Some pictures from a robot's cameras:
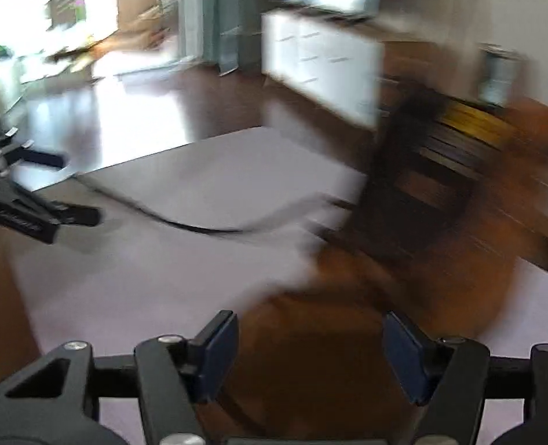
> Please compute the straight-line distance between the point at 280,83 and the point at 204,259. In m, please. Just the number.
3.10
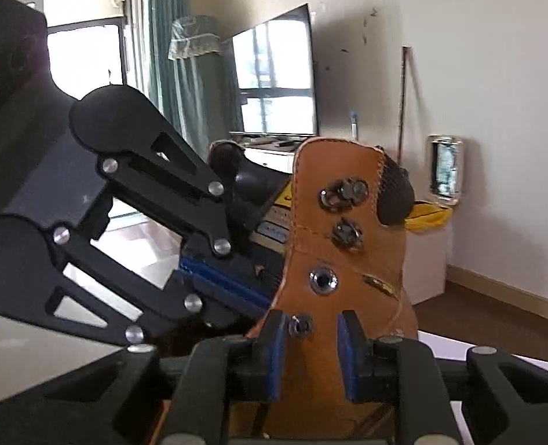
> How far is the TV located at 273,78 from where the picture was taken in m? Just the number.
2.71
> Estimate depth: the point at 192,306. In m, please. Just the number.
0.18
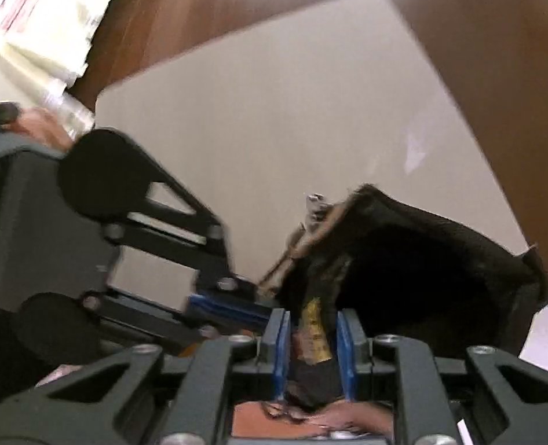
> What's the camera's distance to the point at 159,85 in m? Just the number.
0.54
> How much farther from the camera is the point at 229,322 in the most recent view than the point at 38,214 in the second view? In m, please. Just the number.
0.07
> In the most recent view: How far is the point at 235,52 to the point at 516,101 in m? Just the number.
0.96
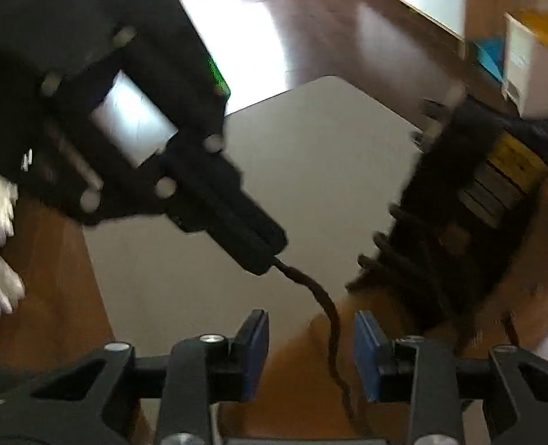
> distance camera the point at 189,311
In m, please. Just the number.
0.40
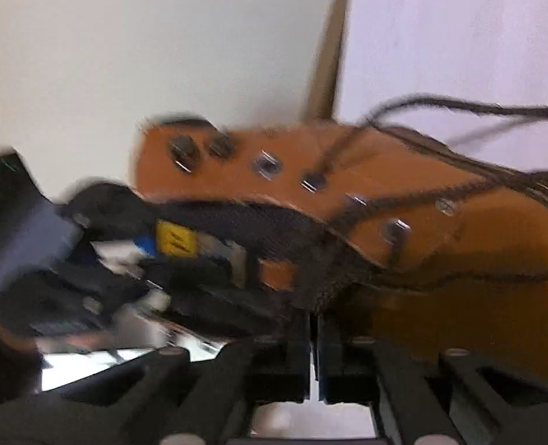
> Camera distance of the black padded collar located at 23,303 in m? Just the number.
0.23
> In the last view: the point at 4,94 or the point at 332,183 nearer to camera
point at 332,183
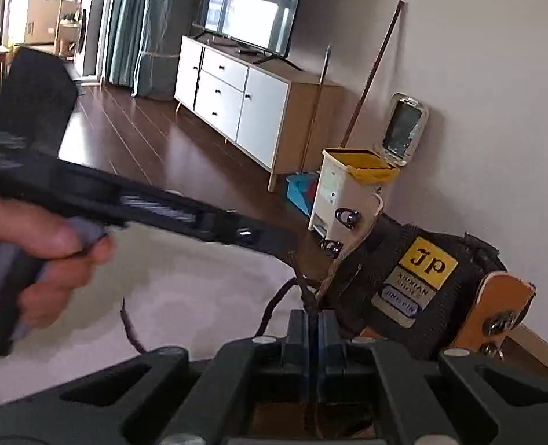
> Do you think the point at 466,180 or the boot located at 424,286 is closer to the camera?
boot located at 424,286
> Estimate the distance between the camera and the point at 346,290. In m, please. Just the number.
0.21
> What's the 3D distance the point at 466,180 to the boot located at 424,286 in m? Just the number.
1.51
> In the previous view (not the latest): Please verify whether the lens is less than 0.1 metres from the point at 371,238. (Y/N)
N.
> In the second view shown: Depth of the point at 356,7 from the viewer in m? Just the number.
2.01
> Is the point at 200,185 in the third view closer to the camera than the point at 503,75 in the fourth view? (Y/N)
Y.
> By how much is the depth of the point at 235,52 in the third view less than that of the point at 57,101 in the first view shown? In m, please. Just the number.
2.63
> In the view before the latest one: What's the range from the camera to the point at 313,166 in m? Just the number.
0.20
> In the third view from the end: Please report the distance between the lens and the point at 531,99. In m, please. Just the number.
1.43
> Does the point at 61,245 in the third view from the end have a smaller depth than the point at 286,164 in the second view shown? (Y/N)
Y.
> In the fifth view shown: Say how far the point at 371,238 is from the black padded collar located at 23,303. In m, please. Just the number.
0.21
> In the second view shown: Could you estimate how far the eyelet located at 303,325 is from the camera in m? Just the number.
0.17
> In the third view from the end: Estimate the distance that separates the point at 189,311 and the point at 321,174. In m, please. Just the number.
0.22
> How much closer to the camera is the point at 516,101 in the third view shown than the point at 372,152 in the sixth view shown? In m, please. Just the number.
0.72
